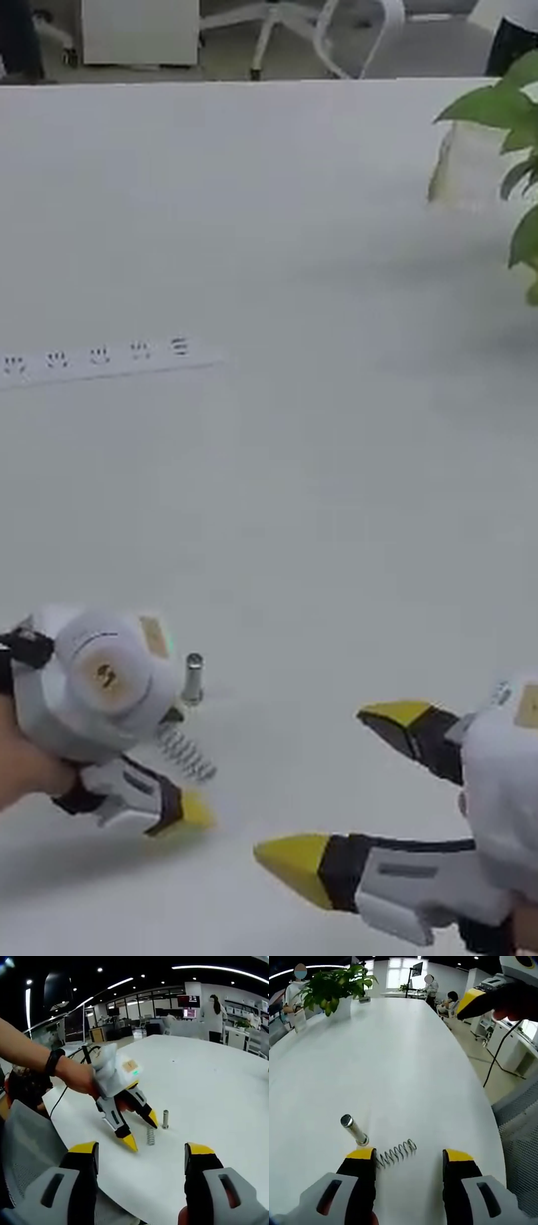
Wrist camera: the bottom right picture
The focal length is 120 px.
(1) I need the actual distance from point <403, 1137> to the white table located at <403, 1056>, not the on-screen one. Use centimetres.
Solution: I'd say 17.5 centimetres.
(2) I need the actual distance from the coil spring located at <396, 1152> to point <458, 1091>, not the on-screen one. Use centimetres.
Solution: I'd say 14.9 centimetres.
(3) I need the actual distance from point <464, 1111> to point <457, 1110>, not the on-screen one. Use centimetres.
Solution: I'd say 1.2 centimetres.
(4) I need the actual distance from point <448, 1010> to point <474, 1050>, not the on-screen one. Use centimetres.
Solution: I'd say 104.9 centimetres.
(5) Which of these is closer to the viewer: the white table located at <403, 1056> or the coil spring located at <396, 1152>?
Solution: Closer: the coil spring
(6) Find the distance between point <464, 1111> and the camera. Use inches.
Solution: 6.7 inches or so.
